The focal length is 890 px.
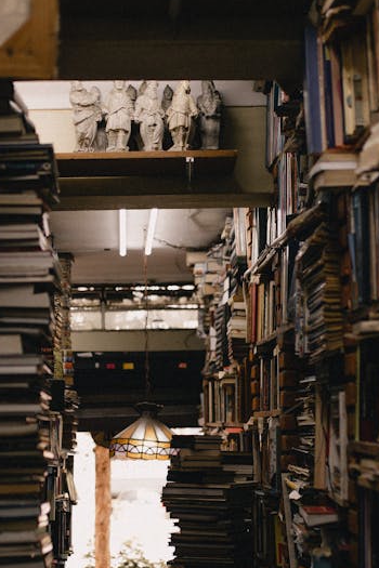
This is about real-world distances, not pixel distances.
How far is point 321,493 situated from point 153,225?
154 inches

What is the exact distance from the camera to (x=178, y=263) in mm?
8607

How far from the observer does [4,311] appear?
2.65 metres

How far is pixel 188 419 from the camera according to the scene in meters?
10.5

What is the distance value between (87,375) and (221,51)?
714 cm

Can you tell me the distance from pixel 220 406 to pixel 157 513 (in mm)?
7244

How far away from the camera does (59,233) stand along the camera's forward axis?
22.7ft

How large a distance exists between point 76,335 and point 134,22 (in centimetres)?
663

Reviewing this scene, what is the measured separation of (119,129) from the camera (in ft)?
16.1

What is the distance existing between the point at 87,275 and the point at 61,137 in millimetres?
3984

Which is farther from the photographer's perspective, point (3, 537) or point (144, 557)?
point (144, 557)

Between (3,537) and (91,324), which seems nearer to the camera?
(3,537)

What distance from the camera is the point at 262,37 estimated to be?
3.42 m

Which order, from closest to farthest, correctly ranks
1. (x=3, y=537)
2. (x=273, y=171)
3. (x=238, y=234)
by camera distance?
(x=3, y=537)
(x=273, y=171)
(x=238, y=234)

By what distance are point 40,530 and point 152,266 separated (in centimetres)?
611

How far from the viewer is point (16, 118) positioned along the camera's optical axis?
274 centimetres

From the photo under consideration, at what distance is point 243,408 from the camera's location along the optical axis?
19.8 ft

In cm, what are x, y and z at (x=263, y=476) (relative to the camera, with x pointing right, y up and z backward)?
(40, -103, -475)

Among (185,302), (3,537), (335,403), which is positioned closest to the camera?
(3,537)

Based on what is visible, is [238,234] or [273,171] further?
[238,234]

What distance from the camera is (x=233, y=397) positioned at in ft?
21.5

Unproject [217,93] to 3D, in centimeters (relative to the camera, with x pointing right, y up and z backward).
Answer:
(15, 104, -500)

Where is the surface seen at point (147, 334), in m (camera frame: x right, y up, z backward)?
(-0.46, -0.57, -9.86)
